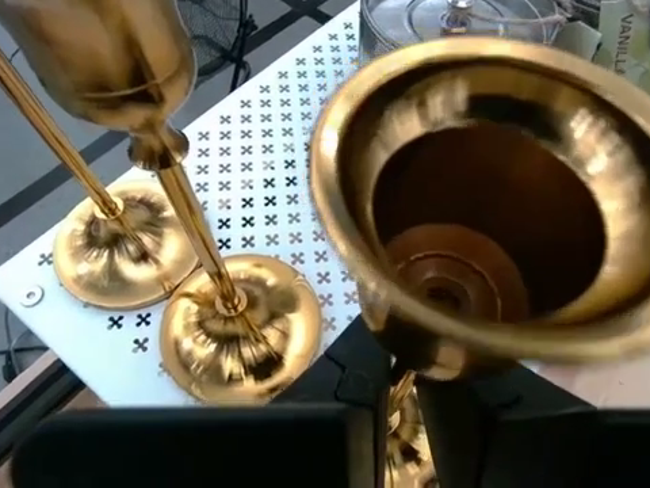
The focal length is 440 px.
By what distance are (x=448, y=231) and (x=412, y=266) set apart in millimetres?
11

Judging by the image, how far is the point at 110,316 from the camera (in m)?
0.195

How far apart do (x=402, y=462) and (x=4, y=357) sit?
1315mm

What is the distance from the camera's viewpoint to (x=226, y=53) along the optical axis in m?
1.572

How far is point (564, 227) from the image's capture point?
7.8 cm

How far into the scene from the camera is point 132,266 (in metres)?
0.191

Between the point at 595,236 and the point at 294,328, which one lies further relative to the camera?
the point at 294,328

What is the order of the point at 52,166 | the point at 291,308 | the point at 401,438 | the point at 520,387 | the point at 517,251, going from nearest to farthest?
the point at 520,387
the point at 517,251
the point at 401,438
the point at 291,308
the point at 52,166

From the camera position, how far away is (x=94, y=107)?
70mm

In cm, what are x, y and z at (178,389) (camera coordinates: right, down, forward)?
(-5.8, 5.8, 17.9)

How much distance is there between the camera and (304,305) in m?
0.188

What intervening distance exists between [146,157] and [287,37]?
74.23 inches

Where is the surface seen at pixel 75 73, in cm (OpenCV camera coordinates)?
(-3.4, -2.4, 6.4)

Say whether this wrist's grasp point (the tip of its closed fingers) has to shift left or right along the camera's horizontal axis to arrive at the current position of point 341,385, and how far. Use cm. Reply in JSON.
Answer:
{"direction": "left", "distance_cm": 1.7}

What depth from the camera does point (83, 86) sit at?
0.066 metres

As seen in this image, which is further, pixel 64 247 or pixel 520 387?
pixel 64 247

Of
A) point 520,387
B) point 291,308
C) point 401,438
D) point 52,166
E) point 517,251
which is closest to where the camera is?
point 520,387

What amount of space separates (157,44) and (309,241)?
152mm

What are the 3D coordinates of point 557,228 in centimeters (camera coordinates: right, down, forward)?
(4.4, -0.3, 7.9)

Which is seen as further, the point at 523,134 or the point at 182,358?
the point at 182,358

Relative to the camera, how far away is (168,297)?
196mm

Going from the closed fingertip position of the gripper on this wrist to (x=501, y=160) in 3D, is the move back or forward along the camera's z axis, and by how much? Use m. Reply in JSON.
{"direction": "back", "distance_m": 0.026}

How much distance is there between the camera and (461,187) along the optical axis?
0.287 feet

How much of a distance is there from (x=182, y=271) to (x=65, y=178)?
147.0cm

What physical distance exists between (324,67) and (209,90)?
4.886 ft

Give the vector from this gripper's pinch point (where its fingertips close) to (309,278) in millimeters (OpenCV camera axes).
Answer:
(-26, -4, 95)

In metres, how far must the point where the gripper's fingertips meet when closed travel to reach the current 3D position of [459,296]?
0.021
